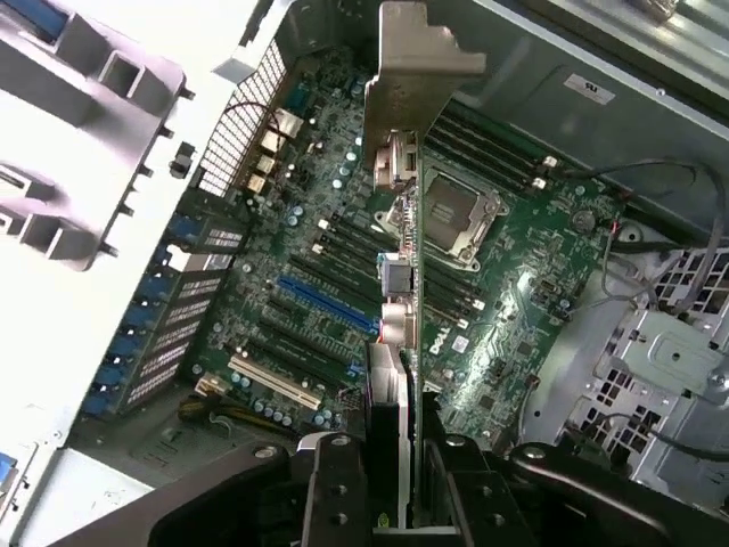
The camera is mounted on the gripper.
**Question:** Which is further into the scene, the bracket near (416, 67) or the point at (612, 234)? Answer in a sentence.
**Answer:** Of the bracket near (416, 67) and the point at (612, 234), the one with the larger depth is the point at (612, 234).

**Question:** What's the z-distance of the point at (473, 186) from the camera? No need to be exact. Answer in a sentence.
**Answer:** The distance from the camera to the point at (473, 186) is 15 inches.

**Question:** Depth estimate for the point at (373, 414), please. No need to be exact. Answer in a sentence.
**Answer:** The camera is separated from the point at (373, 414) by 5 inches.

